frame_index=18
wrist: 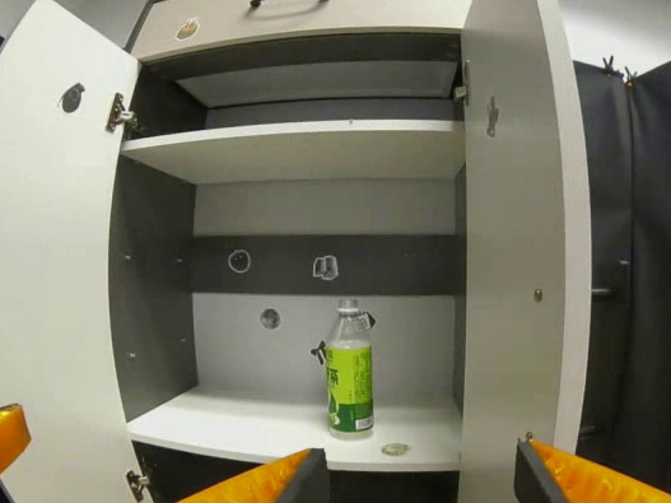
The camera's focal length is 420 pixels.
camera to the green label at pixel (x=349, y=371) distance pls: 510 millimetres.
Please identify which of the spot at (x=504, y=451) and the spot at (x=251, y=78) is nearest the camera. The spot at (x=504, y=451).
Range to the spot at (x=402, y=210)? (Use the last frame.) 740 millimetres.
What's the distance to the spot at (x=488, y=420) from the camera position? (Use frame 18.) 306 millimetres.
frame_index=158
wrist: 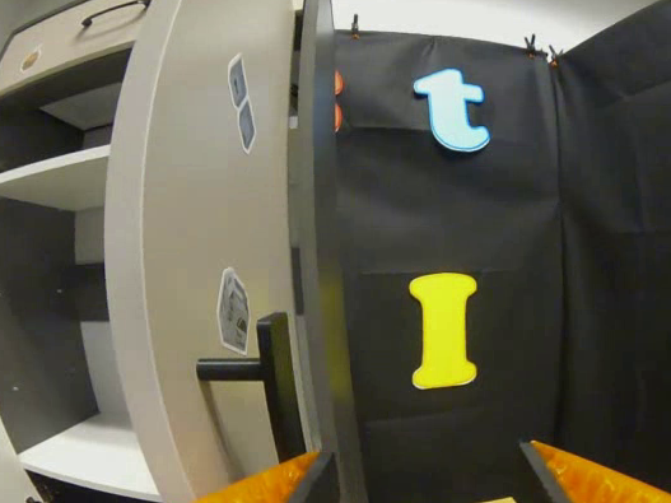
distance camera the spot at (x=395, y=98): 1018 millimetres.
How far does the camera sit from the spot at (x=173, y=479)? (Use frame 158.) 109 millimetres.
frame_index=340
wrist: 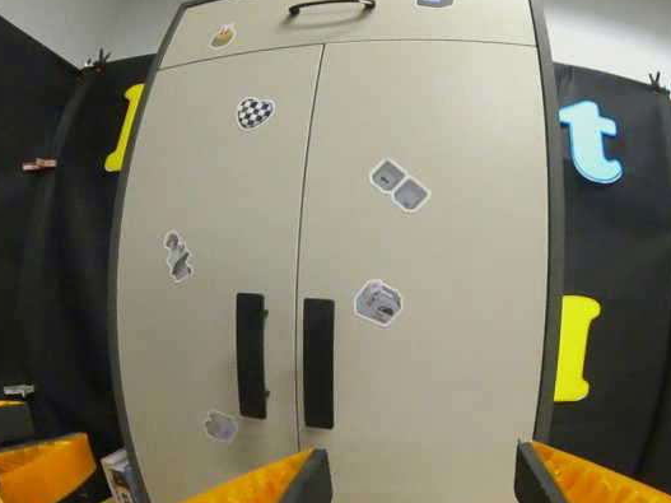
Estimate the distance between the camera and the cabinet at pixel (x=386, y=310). 392 millimetres.
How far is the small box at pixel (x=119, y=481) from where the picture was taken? 517 millimetres.
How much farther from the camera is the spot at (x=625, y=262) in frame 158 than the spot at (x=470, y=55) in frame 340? 378 millimetres.
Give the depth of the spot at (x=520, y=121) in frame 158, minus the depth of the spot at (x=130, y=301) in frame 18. 477 millimetres.
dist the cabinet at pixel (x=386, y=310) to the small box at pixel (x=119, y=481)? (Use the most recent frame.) 582 millimetres.
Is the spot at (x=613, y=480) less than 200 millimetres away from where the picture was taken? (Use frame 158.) Yes.
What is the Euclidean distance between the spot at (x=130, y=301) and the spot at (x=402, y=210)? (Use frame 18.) 498 millimetres.
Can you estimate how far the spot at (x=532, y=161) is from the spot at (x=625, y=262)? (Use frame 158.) 420 millimetres.
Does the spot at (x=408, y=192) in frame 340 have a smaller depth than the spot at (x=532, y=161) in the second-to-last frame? Yes.
